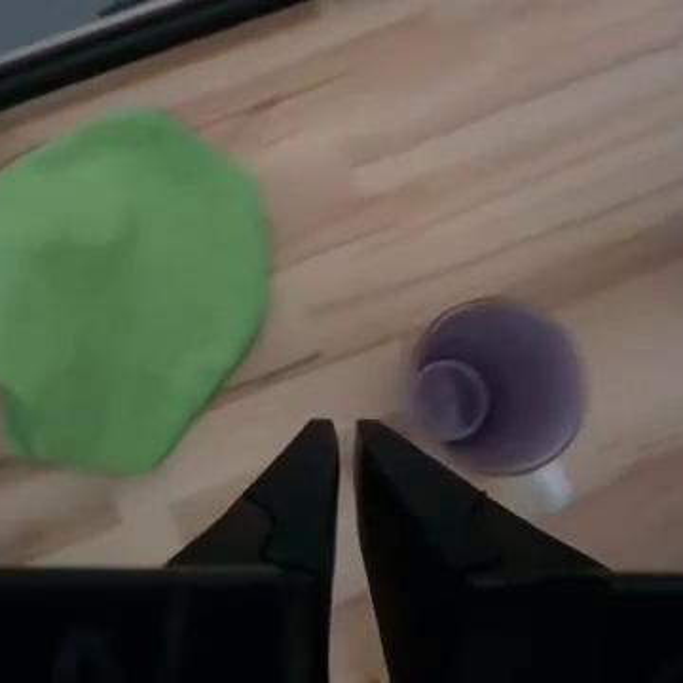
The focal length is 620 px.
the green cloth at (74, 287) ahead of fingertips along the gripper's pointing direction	27.1 cm
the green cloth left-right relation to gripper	left
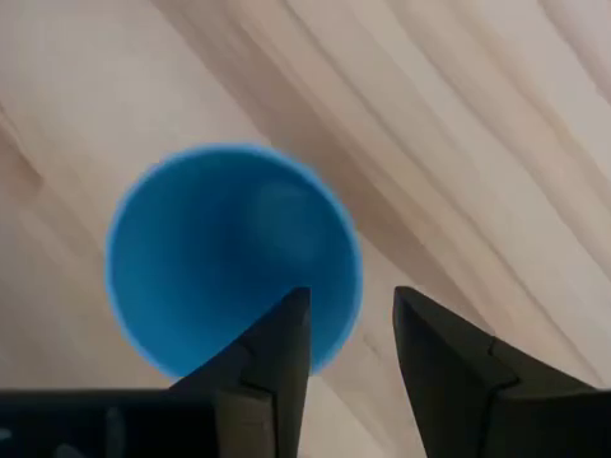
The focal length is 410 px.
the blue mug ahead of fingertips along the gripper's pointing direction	9.8 cm
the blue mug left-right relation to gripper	left
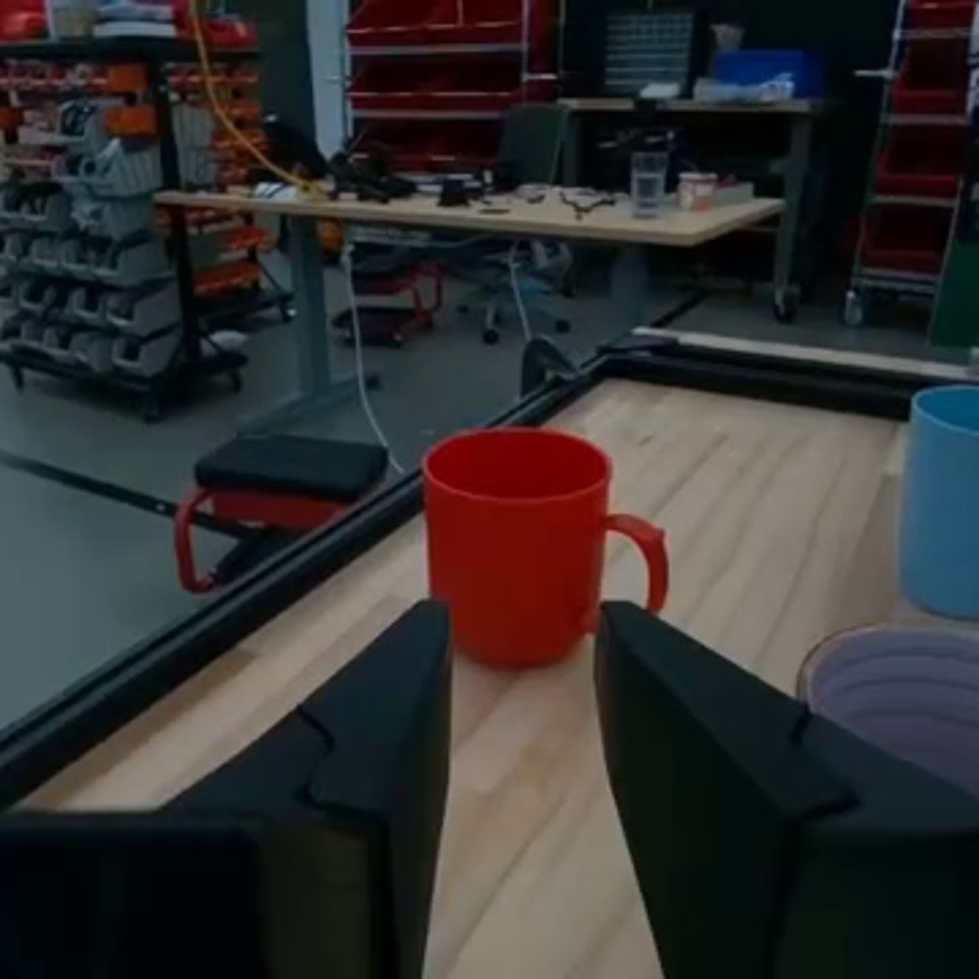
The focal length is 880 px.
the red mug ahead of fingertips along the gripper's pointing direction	23.8 cm
